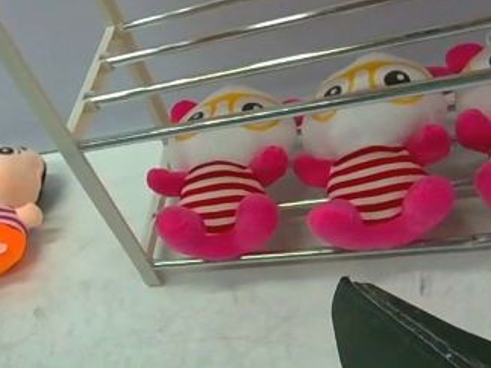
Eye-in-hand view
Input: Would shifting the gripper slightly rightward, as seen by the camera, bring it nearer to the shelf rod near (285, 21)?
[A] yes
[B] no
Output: [A]
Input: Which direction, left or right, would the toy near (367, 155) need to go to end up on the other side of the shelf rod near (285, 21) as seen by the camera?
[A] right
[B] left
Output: [B]
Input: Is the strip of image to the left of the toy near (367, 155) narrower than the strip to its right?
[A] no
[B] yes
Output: [A]
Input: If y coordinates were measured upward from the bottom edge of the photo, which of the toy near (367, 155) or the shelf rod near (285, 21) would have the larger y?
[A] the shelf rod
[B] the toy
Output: [A]
